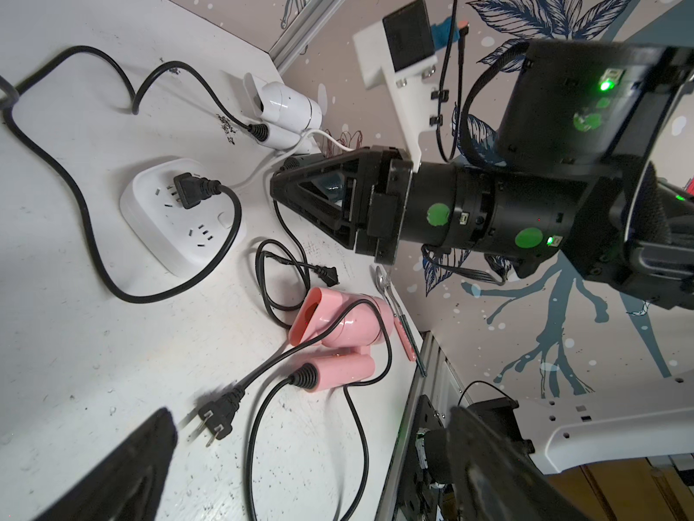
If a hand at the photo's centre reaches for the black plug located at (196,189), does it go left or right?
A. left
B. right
A

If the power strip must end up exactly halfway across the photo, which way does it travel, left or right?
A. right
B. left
A

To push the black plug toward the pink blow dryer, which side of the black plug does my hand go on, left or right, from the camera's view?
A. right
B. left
B

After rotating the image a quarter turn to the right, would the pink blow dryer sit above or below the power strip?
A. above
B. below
B

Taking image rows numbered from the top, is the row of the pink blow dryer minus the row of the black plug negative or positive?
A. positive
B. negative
A

